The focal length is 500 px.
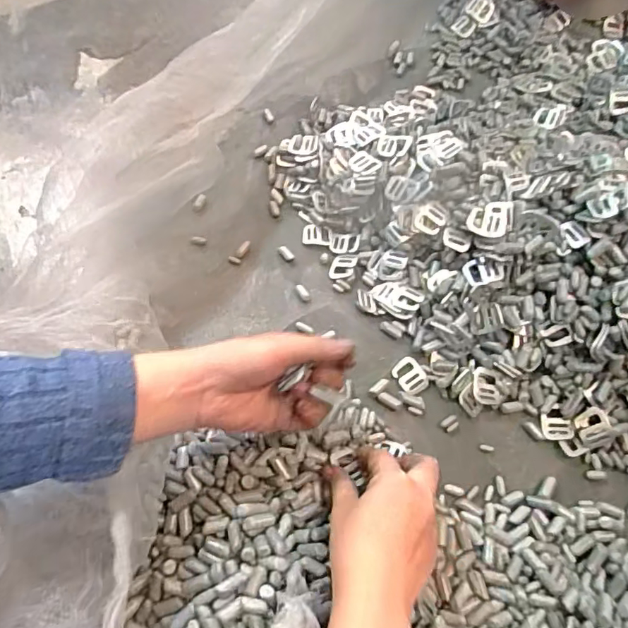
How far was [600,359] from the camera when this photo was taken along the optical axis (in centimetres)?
43.5

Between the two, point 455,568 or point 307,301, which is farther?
point 307,301

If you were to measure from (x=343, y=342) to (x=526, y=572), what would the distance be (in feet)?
0.783

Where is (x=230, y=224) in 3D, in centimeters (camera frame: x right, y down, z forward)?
(-9.0, -9.6, 54.2)

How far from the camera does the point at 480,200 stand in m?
0.458

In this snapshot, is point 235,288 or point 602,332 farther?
point 235,288

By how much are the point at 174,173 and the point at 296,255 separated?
0.476 feet

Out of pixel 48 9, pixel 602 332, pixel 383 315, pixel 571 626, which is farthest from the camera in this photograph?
pixel 48 9

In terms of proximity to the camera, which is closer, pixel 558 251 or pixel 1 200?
pixel 558 251

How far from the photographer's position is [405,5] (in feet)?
2.200

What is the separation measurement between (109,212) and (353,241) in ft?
0.787

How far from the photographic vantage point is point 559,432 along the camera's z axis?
0.445 meters

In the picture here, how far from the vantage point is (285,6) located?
1.761 ft

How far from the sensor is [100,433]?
11.74 inches

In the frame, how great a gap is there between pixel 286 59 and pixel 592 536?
625 millimetres

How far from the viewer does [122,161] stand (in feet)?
1.443

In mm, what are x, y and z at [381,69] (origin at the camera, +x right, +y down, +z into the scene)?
(86, -312, 642)

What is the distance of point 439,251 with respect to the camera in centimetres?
49.0

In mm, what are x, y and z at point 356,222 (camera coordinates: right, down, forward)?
(45, -96, 531)

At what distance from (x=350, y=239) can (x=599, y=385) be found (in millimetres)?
271

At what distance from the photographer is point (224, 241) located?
1.743 ft

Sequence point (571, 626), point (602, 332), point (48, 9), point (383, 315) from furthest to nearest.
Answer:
1. point (48, 9)
2. point (383, 315)
3. point (602, 332)
4. point (571, 626)

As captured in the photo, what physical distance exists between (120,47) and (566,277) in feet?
1.921
